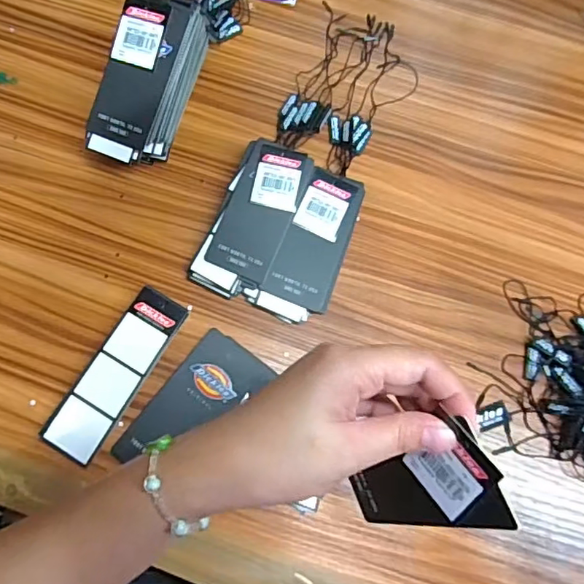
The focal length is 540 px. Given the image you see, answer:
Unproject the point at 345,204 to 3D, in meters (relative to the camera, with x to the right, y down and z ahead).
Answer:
(0.041, -0.070, 0.421)

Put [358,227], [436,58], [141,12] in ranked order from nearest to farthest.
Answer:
[141,12] → [358,227] → [436,58]

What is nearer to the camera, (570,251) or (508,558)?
(508,558)

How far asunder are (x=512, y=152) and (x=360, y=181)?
142 mm

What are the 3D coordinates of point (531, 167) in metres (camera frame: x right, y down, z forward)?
(0.207, -0.110, 0.474)

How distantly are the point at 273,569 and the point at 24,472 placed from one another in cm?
17.5

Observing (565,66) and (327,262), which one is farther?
(565,66)

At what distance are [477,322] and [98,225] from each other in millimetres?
304

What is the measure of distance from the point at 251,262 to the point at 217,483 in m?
0.19

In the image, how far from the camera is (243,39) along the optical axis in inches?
18.70

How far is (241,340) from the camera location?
404 mm

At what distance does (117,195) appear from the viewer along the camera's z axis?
420 millimetres

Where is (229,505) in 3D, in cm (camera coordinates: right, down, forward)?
(-2.9, 9.3, 24.8)

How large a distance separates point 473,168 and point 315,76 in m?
0.16

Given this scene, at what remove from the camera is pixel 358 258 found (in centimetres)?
42.8

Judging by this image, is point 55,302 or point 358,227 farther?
point 358,227

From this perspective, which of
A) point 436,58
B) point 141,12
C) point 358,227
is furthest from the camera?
point 436,58

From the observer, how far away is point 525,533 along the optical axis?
39.8 cm

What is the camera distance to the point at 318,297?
1.346 ft

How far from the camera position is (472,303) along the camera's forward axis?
1.419ft

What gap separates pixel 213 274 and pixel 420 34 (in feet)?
1.02

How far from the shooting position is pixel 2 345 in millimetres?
379

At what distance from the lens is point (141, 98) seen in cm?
38.3
